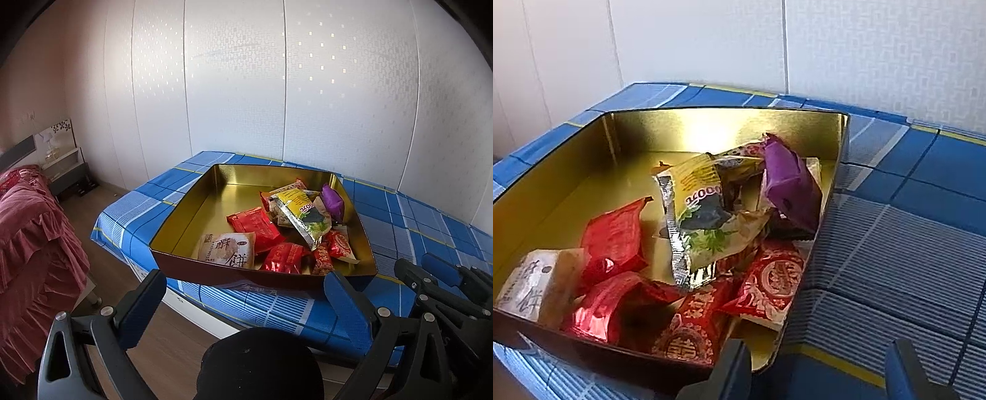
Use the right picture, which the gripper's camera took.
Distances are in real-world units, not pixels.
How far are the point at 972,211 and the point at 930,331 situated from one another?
0.139 metres

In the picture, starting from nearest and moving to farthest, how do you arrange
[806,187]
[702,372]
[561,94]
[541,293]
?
[702,372] < [541,293] < [806,187] < [561,94]

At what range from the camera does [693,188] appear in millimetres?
277

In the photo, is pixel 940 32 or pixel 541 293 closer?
pixel 541 293

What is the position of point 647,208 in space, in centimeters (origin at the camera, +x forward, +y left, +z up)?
(36.9, 8.3, -0.7)

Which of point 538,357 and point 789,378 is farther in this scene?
point 538,357

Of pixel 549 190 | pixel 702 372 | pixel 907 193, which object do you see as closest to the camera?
pixel 702 372

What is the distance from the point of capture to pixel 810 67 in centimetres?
54.6

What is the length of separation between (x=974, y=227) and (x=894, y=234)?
67 mm

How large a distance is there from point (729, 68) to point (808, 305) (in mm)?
473

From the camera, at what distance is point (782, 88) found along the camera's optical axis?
1.939ft

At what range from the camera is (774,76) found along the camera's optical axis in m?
0.588

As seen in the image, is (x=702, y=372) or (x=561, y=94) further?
(x=561, y=94)

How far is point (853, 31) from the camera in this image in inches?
18.95

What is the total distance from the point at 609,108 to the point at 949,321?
58.5cm

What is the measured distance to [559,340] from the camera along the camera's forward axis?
0.189 metres

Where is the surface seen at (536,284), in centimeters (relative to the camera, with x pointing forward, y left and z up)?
(24.2, 13.4, -5.0)

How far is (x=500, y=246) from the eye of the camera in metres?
0.325

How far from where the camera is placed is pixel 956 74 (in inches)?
16.69

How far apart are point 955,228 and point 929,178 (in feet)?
0.254

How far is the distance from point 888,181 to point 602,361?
0.279 m

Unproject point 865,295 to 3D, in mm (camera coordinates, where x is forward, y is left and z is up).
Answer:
(248, -79, -60)

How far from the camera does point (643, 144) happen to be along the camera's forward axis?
465mm
